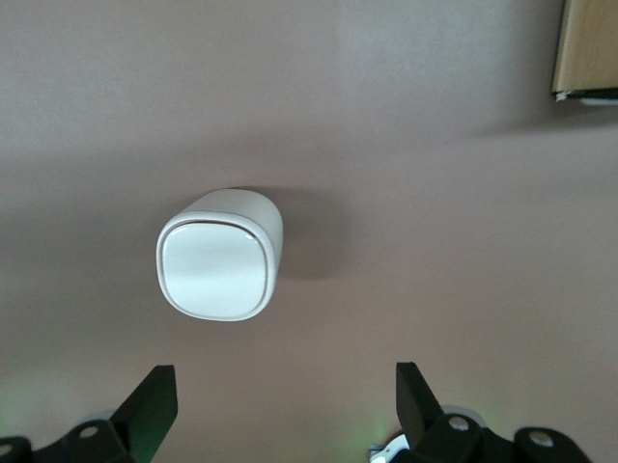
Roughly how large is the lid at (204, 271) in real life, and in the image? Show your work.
Real size ≈ 12.0 cm
Opposite edges: (159, 271), (266, 271)
Apparent size = 266 − 159 = 107 px
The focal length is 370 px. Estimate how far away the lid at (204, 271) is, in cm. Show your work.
Depth = focal length × real size ÷ apparent size = 370 × 12.0 ÷ 107 = 41.5 cm
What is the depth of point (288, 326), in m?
0.589
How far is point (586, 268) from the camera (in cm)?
52.9
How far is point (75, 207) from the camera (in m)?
0.535
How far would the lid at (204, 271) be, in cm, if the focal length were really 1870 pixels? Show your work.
Depth = focal length × real size ÷ apparent size = 1870 × 12.0 ÷ 107 = 209.7 cm
